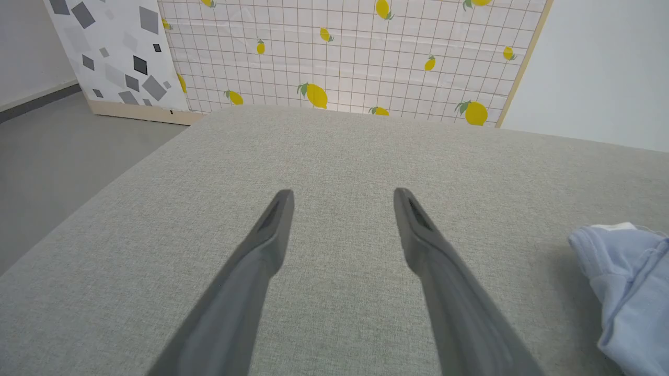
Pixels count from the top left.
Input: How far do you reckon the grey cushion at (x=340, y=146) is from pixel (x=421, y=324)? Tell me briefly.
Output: Around 23.3 cm.
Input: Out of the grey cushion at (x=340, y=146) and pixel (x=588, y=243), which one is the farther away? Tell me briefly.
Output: The grey cushion at (x=340, y=146), by depth.
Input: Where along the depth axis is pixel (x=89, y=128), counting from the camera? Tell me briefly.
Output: Somewhere near 115.8 cm.
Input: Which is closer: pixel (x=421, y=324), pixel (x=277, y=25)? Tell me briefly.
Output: Pixel (x=421, y=324) is the nearer one.
